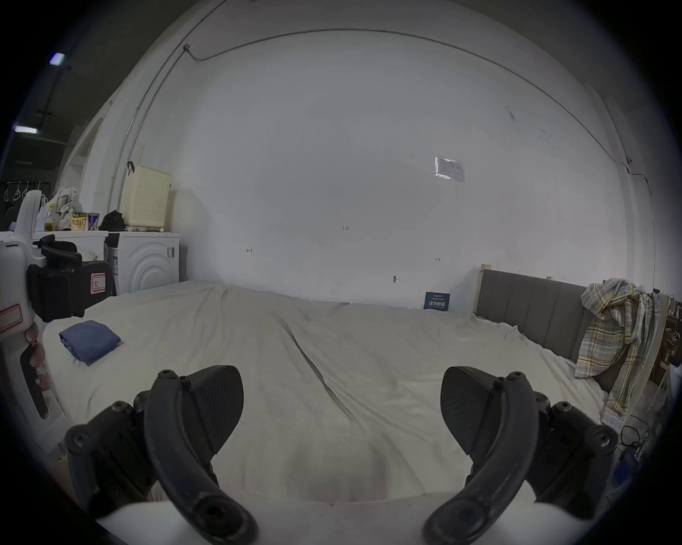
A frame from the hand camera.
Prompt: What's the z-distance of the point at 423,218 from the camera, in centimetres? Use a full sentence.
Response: In this image, the depth of the point at 423,218 is roughly 118.7 cm.

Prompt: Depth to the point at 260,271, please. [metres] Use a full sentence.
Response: Along the camera's viewing axis, the point at 260,271 is 1.292 m out.

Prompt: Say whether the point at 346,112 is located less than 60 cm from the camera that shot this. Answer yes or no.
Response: no

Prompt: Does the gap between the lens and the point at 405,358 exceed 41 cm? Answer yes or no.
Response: yes

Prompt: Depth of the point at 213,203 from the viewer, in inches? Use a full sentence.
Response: The estimated depth of the point at 213,203 from the camera is 50.4 in.

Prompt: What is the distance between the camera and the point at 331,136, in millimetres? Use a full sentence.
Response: Measured from the camera, the point at 331,136 is 1168 mm away.

